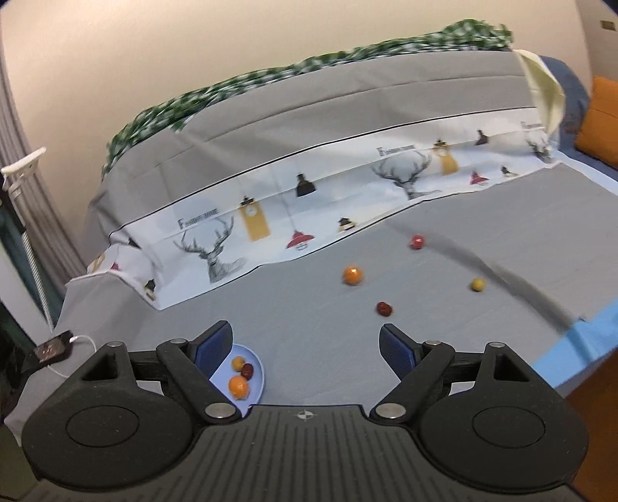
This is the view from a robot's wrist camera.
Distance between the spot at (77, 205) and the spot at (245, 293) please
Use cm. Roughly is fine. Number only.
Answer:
88
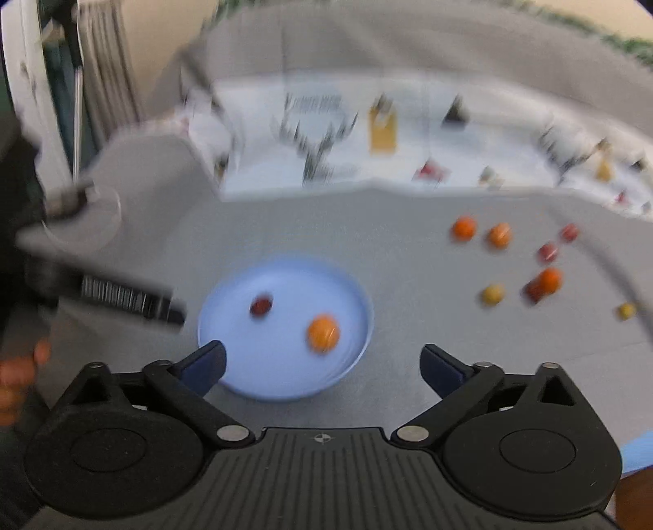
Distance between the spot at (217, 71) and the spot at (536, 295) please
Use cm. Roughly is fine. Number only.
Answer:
77
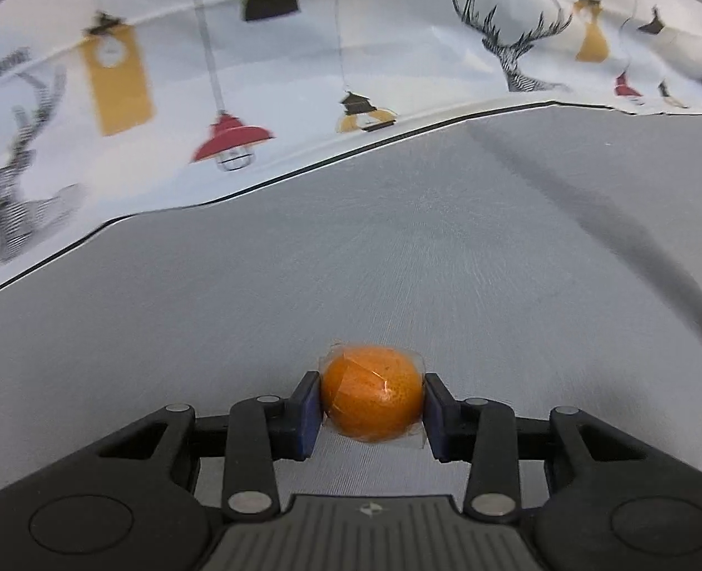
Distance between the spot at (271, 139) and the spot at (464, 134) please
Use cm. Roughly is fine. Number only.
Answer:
19
